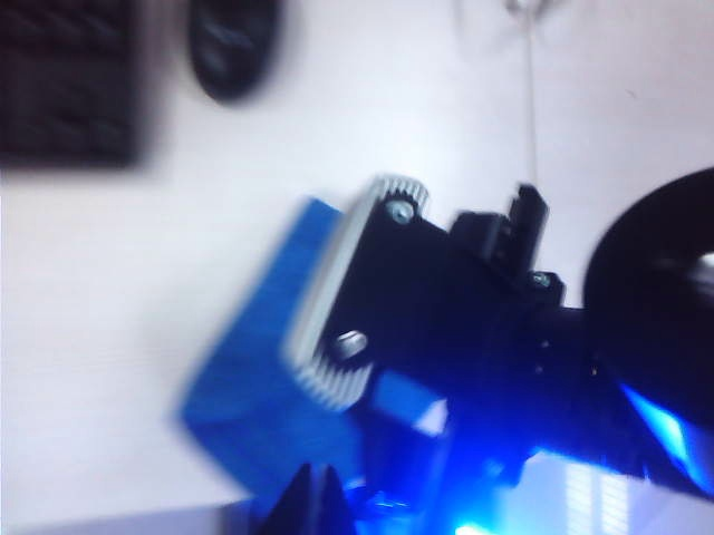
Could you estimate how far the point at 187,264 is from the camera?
315mm

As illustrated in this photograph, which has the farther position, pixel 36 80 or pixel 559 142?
pixel 559 142

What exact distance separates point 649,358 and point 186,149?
291mm

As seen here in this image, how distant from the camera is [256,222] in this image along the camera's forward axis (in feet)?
1.082

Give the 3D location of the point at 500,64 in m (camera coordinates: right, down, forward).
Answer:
(0.104, -0.160, 0.396)

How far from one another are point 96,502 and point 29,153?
19.6 centimetres

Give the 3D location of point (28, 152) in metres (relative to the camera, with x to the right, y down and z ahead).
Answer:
(-0.181, -0.063, 0.272)

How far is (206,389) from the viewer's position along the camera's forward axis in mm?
303

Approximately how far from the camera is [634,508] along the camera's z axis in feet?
1.294

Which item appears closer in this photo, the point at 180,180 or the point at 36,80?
the point at 36,80

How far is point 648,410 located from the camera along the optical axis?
0.109 metres

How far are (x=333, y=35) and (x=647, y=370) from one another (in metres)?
0.323

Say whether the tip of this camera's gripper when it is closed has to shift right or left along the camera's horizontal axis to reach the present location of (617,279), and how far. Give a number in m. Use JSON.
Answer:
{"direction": "right", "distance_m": 0.068}

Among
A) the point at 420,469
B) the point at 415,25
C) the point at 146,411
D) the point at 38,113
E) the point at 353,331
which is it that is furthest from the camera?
the point at 415,25

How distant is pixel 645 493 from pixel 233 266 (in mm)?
360

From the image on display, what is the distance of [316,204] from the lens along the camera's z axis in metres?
0.341

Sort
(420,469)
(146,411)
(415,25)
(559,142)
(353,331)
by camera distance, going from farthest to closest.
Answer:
(559,142), (415,25), (146,411), (420,469), (353,331)

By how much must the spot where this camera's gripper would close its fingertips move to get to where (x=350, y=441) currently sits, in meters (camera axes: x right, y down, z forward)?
(-0.001, 0.071, 0.223)

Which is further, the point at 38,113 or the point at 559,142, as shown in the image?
the point at 559,142

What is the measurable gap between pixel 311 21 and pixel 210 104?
9.5 cm

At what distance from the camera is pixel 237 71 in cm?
31.2

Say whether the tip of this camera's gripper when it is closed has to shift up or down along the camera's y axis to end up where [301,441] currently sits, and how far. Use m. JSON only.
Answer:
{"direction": "down", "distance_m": 0.068}

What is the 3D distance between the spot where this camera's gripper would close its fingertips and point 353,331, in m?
0.058

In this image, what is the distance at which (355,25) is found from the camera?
36.4cm

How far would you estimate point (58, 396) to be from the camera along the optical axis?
287 mm

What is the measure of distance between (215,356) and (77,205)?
120 millimetres

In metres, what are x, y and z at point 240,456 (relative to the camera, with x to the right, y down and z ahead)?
(-0.075, 0.112, 0.304)
